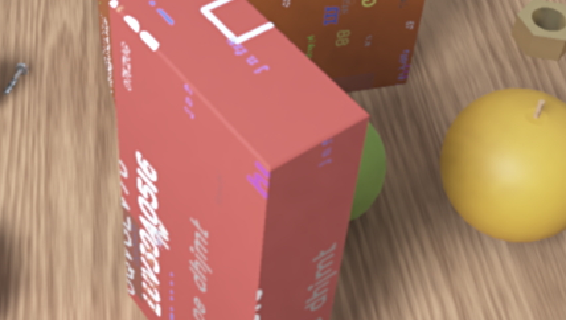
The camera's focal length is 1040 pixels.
Q: Which would the camera see as farther away: the box at 230,188 or the nut at 542,39?
A: The nut.
Q: Tell me the depth offset from the point at 204,255 to the point at 351,241. Measure in millimeters.
A: 132 millimeters.
Q: What distance separates the point at 311,196 from the camera? Measure in millimeters.
A: 334 millimeters.
